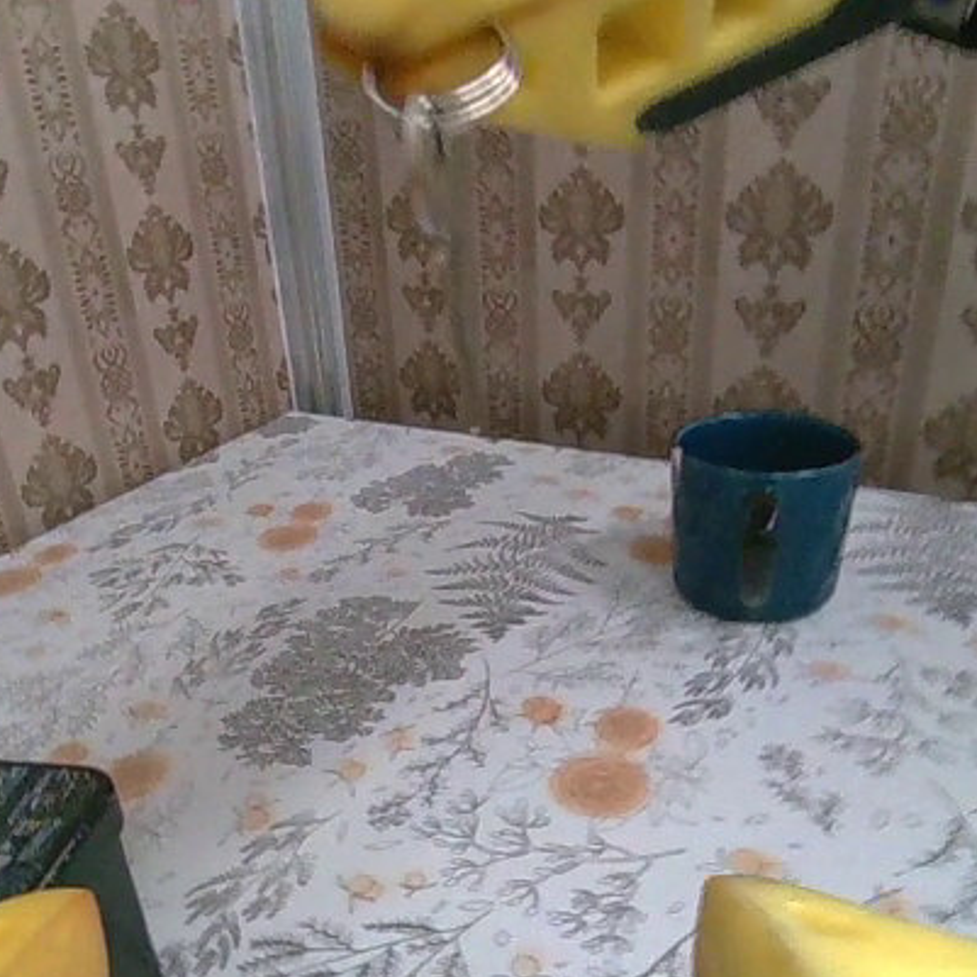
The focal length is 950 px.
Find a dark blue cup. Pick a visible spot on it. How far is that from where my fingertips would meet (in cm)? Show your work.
Where the fingertips would meet: at (399, 931), depth ≈ 9.4 cm
Dark blue cup: at (766, 483), depth ≈ 43.4 cm
Ahead = object depth − fingertip depth = 43.4 − 9.4 = 34.0 cm
Right of the fingertips ≈ 17.5 cm
Down from the fingertips ≈ -8.0 cm
Distance = √(ahead² + right² + down²) = √(34.0² + 17.5² + (-8.0)²) = 39.1 cm
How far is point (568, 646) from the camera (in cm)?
48.2
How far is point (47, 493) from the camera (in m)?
0.693
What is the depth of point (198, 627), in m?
0.536
